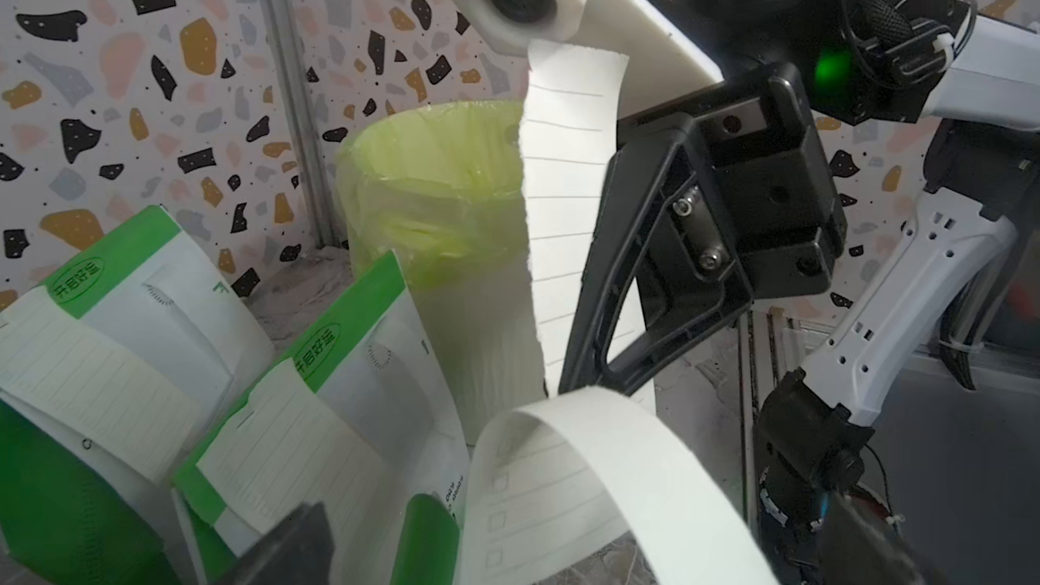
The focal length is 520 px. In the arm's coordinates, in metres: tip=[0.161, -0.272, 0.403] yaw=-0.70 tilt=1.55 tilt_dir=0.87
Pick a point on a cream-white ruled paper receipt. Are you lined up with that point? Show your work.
Cream-white ruled paper receipt: at (55, 362)
Spot straight below the gripper: (579, 529)
Offset right in the picture ≈ -0.337 m
Offset up in the picture ≈ 0.203 m
Picture right, in the arm's axes = (cos(yaw), sin(yaw)) = (cos(-0.70), sin(-0.70)) = (0.765, -0.644)
Picture up, in the arm's axes = (-sin(yaw), cos(yaw)) = (0.644, 0.765)
Move = offset right × picture right + offset up × picture up = -0.337 × (0.765, -0.644) + 0.203 × (0.644, 0.765) = (-0.127, 0.372) m
New position = tip + move = (0.161, -0.272) + (-0.127, 0.372) = (0.034, 0.100) m
Length of the move = √((-0.127)² + 0.372²) = 0.393 m
Lined up (within 0.02 m)? 0.393 ≥ 0.02, so no
